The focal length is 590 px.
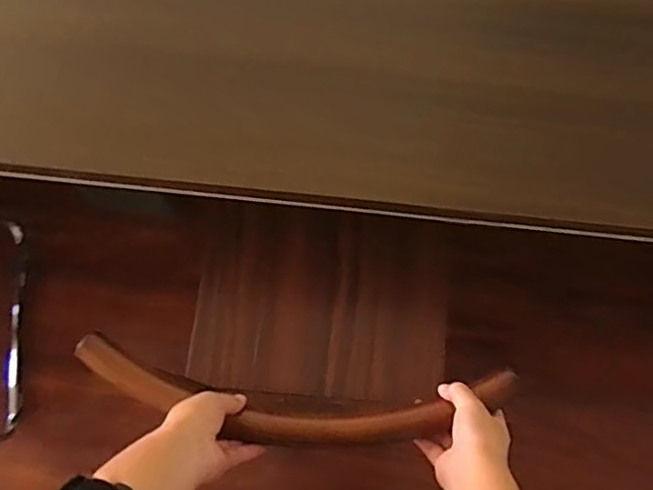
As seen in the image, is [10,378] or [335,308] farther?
[10,378]

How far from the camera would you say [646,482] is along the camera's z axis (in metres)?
1.230

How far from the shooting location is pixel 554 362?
1.308 metres

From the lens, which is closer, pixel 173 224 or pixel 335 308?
pixel 335 308

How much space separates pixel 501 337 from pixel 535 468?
29.9 cm

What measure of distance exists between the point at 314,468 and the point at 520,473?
0.472 metres

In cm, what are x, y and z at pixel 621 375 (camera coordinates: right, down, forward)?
(62.9, 27.9, 126.2)

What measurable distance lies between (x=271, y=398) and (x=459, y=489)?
430 millimetres

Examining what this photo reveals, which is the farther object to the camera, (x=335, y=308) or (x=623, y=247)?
(x=623, y=247)

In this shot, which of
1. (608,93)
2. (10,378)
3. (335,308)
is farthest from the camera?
(10,378)

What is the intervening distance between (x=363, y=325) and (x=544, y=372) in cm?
61.9

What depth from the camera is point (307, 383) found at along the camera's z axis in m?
0.876

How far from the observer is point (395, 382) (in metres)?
0.885

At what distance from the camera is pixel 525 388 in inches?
52.43

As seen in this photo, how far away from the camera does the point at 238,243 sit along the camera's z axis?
3.065 feet

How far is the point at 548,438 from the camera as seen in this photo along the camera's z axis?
4.315 feet

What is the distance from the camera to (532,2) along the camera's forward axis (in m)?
0.762

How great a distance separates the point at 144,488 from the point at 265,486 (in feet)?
2.833

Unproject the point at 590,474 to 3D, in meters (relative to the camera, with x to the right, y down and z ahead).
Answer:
(0.570, 0.494, 1.278)

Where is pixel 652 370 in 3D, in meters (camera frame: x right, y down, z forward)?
(0.678, 0.261, 1.231)

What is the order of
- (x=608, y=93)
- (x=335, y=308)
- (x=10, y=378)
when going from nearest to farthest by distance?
1. (x=608, y=93)
2. (x=335, y=308)
3. (x=10, y=378)

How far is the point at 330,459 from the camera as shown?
1.222 m

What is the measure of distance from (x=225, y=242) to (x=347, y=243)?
0.645ft
